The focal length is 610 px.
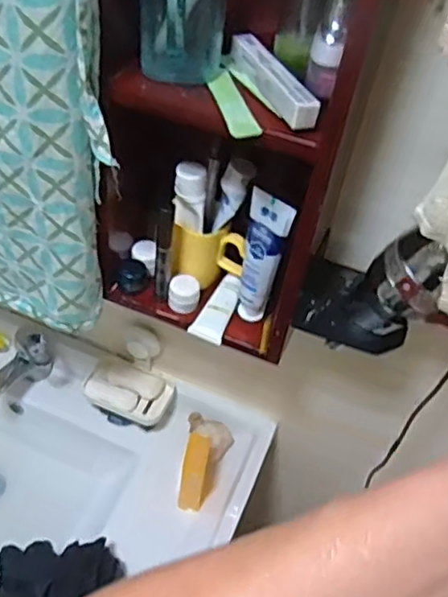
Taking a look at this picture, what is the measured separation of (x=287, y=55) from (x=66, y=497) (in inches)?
31.27

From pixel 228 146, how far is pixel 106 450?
0.606m

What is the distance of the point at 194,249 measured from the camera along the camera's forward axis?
2.289 ft

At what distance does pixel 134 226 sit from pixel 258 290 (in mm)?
174

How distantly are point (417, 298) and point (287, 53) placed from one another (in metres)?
0.256

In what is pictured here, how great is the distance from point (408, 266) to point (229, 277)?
22.5 centimetres

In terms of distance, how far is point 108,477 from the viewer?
1026 millimetres

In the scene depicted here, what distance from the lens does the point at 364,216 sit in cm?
65.5

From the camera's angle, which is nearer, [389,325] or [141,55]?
[141,55]

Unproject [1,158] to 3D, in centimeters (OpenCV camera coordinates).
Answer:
(-21.3, -13.4, 57.1)

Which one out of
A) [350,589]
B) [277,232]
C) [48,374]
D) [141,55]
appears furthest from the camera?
[48,374]

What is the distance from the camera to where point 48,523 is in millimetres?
1001

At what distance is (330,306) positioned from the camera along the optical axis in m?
0.662

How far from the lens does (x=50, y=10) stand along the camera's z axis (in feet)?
1.519

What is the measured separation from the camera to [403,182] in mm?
616

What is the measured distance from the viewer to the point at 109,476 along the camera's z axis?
102.5 centimetres

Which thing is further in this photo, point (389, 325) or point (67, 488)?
point (67, 488)

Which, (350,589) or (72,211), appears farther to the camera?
(72,211)

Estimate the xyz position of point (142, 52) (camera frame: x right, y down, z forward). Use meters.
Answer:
(-0.073, -0.220, 0.542)

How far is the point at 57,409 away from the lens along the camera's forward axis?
1006 mm

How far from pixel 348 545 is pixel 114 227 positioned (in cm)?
53.3

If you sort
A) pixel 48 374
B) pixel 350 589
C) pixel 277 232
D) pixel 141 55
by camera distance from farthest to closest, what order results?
pixel 48 374
pixel 277 232
pixel 141 55
pixel 350 589

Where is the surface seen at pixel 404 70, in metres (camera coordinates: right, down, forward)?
(0.158, -0.201, 0.551)
